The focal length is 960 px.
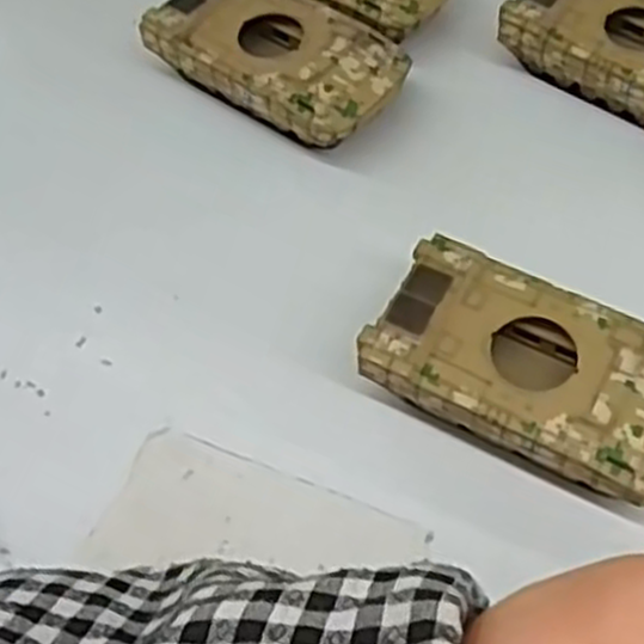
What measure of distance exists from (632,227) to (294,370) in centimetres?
12.7

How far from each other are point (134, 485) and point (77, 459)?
20 mm

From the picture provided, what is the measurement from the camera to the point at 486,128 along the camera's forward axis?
0.354 meters

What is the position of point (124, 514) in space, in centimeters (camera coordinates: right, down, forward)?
(-5.6, 5.5, 28.2)

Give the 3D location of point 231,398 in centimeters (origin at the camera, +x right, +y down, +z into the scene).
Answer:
(-2.8, 2.4, 30.2)

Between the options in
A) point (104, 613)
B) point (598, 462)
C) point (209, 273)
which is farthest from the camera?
point (209, 273)

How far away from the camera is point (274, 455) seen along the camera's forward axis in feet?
0.954

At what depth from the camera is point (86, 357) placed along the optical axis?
0.312m

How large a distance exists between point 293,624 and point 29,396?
164mm

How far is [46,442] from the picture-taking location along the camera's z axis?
295mm

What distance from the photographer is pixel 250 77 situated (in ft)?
1.120

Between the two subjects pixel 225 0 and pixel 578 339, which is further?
pixel 225 0

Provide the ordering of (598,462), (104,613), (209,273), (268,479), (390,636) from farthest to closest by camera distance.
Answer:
(209,273)
(268,479)
(598,462)
(104,613)
(390,636)

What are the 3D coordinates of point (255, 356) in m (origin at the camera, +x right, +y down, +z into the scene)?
(-0.021, 0.011, 0.310)

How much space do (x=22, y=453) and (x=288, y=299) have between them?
9.5 cm

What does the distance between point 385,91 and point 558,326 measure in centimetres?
11.3

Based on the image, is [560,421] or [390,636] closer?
[390,636]

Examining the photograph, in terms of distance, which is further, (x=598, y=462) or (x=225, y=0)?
(x=225, y=0)

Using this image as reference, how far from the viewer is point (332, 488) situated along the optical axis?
0.284 m

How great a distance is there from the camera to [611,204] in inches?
13.15

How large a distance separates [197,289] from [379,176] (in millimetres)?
78

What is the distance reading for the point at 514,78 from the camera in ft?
1.190

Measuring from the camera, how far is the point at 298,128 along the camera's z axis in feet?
1.109
